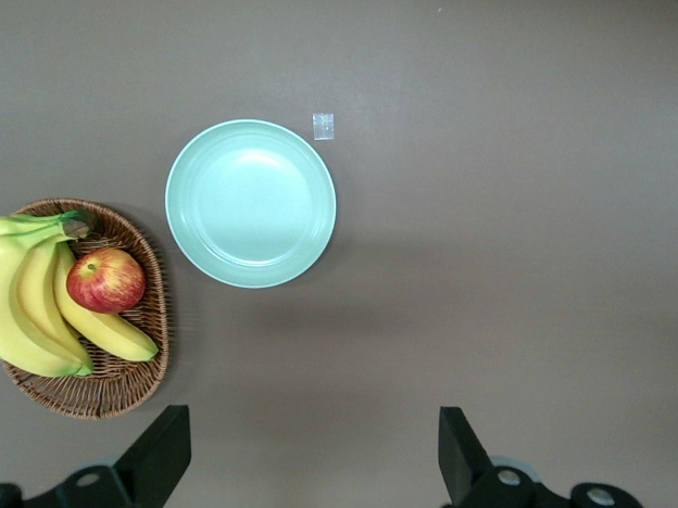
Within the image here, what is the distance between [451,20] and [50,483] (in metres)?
0.808

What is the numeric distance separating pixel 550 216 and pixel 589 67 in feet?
0.591

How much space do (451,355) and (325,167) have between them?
30.1 centimetres

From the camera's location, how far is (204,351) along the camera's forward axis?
556 mm

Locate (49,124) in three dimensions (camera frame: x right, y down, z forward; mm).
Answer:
(-340, -152, 493)

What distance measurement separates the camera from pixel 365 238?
0.531 metres

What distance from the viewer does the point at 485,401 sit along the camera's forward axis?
1.910 feet

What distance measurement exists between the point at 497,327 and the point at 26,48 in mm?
659

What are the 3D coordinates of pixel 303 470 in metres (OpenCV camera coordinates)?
(-0.050, 0.310, 0.597)

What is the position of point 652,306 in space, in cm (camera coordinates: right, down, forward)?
(42.4, 7.1, 56.1)

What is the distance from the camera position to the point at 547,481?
0.610 metres

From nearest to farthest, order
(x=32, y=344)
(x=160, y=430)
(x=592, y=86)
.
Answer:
(x=160, y=430)
(x=32, y=344)
(x=592, y=86)

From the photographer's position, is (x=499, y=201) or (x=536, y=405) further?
(x=536, y=405)

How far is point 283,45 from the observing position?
48.2 centimetres

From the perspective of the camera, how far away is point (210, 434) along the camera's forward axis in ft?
1.906

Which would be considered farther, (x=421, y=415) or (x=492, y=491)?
(x=421, y=415)

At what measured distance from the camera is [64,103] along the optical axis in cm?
48.9

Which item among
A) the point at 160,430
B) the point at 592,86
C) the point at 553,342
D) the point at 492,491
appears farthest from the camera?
the point at 553,342

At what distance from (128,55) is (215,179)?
16.7 cm

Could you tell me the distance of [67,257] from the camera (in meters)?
0.486

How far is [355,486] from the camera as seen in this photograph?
605mm

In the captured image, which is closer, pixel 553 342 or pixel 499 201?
pixel 499 201

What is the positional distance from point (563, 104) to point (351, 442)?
0.520 m
